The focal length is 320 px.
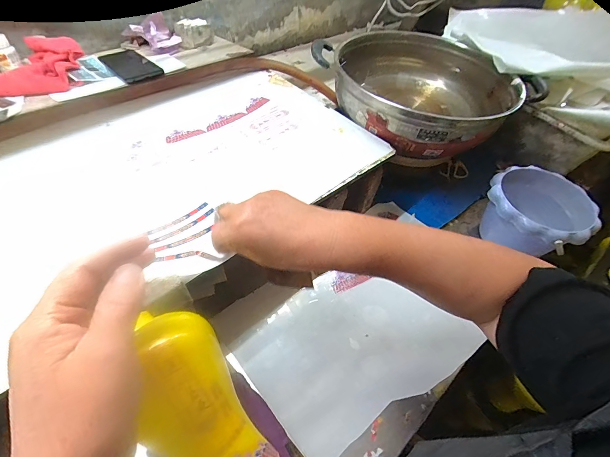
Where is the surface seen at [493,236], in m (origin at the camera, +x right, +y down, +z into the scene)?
(0.337, 0.014, 0.566)

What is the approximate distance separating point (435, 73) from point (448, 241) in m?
0.507

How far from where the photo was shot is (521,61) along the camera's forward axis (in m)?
0.734

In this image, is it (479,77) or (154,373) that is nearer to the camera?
(154,373)

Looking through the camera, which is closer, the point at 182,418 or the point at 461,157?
the point at 182,418

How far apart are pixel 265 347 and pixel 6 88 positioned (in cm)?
61.3

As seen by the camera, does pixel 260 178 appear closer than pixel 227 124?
Yes

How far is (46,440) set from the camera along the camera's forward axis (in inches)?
5.66

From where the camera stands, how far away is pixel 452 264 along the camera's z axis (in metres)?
0.299

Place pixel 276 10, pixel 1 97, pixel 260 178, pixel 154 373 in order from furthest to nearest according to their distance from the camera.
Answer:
pixel 276 10, pixel 1 97, pixel 260 178, pixel 154 373

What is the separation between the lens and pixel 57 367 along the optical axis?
0.505 feet

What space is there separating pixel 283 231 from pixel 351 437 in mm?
272

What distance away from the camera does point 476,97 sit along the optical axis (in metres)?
0.634

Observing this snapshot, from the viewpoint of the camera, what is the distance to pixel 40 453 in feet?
0.466

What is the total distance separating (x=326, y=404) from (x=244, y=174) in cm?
33.5

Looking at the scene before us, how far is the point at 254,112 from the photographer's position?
0.564 m

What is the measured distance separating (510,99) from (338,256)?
1.647 ft

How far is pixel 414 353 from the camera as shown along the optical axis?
44.8cm

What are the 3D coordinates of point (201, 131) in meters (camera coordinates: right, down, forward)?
(-0.170, -0.160, 0.524)

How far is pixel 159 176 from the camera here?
1.526ft

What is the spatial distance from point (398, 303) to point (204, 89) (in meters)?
0.514

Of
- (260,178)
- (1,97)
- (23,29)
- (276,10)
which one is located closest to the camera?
(260,178)

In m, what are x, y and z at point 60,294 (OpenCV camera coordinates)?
(-0.135, 0.037, 0.175)
